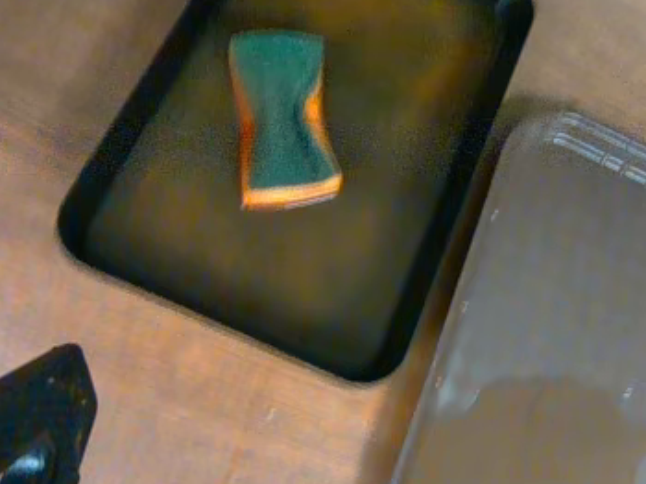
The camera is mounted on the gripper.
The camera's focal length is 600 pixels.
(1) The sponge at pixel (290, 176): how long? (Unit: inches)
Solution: Maybe 3.9 inches.
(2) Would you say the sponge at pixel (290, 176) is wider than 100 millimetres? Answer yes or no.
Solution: No
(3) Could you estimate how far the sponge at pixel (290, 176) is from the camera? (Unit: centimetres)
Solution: It's 33.3 centimetres away.
